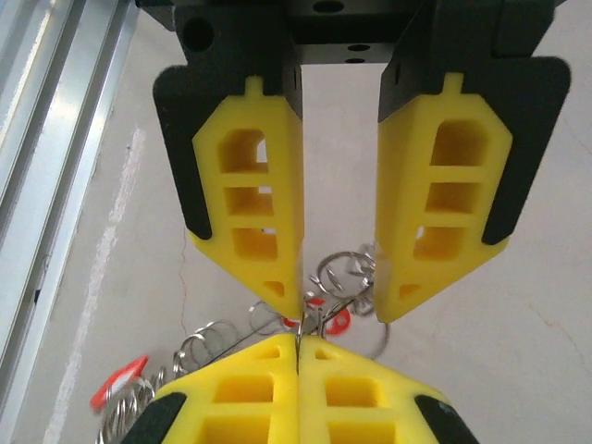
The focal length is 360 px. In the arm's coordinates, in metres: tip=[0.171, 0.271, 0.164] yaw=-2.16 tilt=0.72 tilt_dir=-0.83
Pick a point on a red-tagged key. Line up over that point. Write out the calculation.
Red-tagged key: at (132, 370)
Spot straight below the gripper: (251, 324)
Offset right in the picture ~ -0.071 m
Offset up in the picture ~ -0.027 m
Picture right, in the arm's axes = (cos(yaw), sin(yaw)) = (cos(-2.16), sin(-2.16)) = (-0.556, -0.831)
Picture up, in the arm's axes = (-sin(yaw), cos(yaw)) = (0.831, -0.556)
Move = offset right * picture right + offset up * picture up = -0.071 * (-0.556, -0.831) + (-0.027) * (0.831, -0.556) = (0.017, 0.074) m
Target = tip + move = (0.171, 0.271) + (0.017, 0.074) = (0.188, 0.345) m
Length of the move = sqrt(0.017**2 + 0.074**2) = 0.076 m
Lined up to begin with (within 0.02 m)? 0.076 >= 0.02, so no
